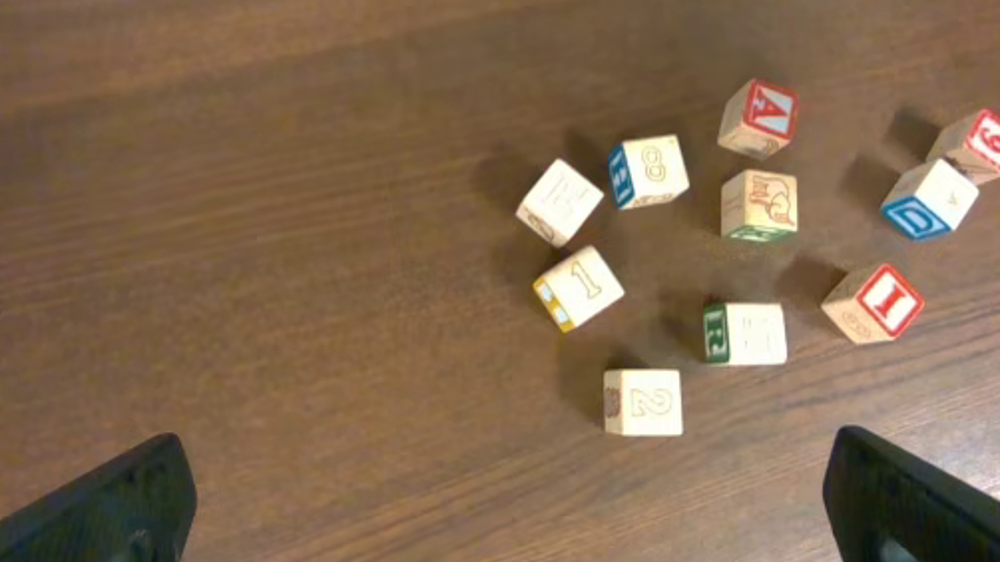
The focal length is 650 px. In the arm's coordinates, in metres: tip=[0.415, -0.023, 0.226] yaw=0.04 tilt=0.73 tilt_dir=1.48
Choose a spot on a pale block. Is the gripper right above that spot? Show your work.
Pale block: pixel (642, 389)
Going straight down, the gripper lands at: (454, 429)
Error right in the picture ≈ 0.088 m
Error up in the picture ≈ 0.020 m
Picture right, in the arm's axes = (cos(yaw), sin(yaw)) = (cos(0.04), sin(0.04)) = (0.999, 0.040)
Picture up, in the arm's axes = (-sin(yaw), cos(yaw)) = (-0.040, 0.999)
Move = error right × picture right + error up × picture up = 0.088 × (0.999, 0.040) + 0.020 × (-0.040, 0.999) = (0.087, 0.024) m
Target = tip + move = (0.415, -0.023) + (0.087, 0.024) = (0.502, 0.001) m
Length of the move = √(0.087² + 0.024²) = 0.090 m
Lined up (within 0.02 m)? 0.090 ≥ 0.02, so no
